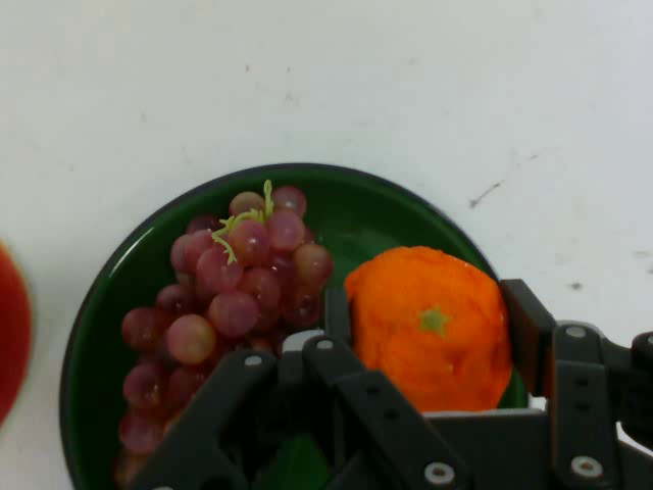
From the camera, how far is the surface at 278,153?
36.2 centimetres or so.
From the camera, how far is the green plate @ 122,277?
31.0 centimetres or so.
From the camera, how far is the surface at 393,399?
11.2 centimetres or so.
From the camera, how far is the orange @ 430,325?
17.1 centimetres or so.
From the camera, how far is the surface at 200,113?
37.0 centimetres or so.
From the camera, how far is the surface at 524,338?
16.8 centimetres or so.
